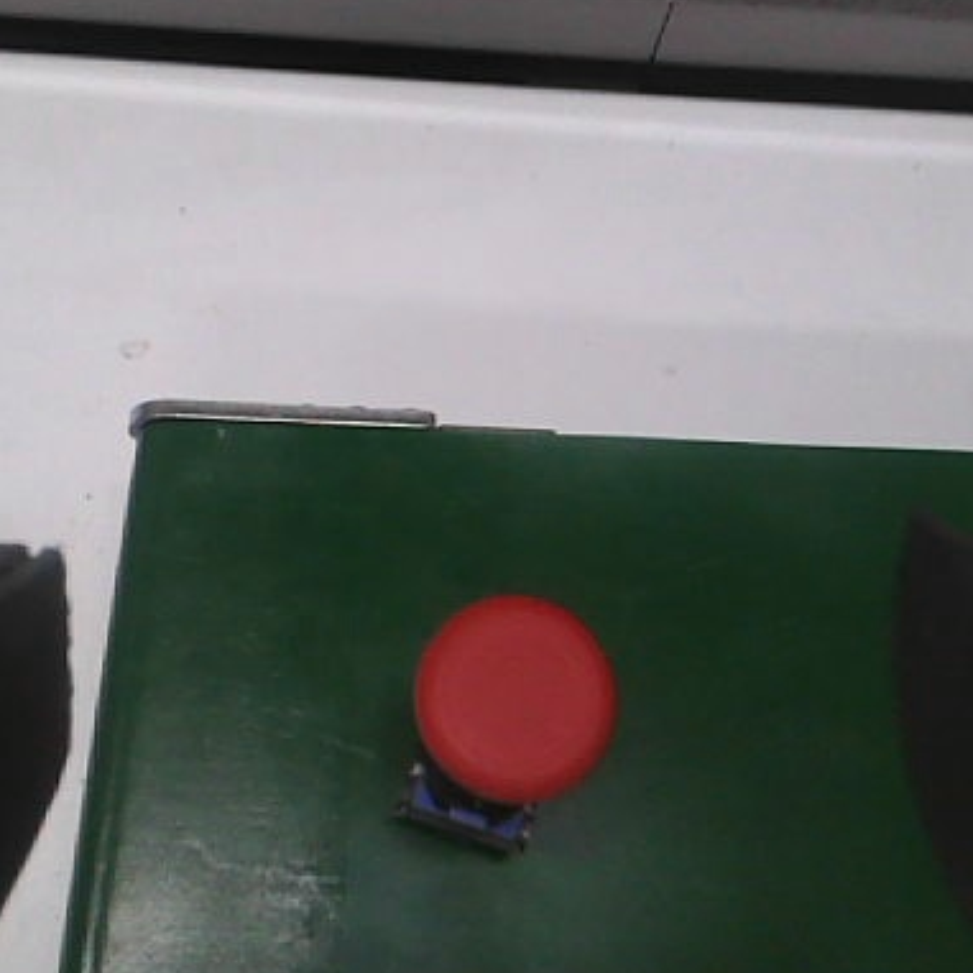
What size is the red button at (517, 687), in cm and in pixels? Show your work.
True size: about 3.9 cm
Edges: (517, 596), (517, 803)
Size in pixels = 803 - 596 = 207 px
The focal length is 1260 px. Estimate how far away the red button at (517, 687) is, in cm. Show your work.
Distance = focal length * true size / size in pixels = 1260 * 3.9 / 207 = 23.7 cm
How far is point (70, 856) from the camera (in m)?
0.344
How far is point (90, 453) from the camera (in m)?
0.393
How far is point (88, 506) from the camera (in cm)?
38.6
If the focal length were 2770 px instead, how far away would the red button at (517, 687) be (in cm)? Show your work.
Distance = focal length * true size / size in pixels = 2770 * 3.9 / 207 = 52.2 cm
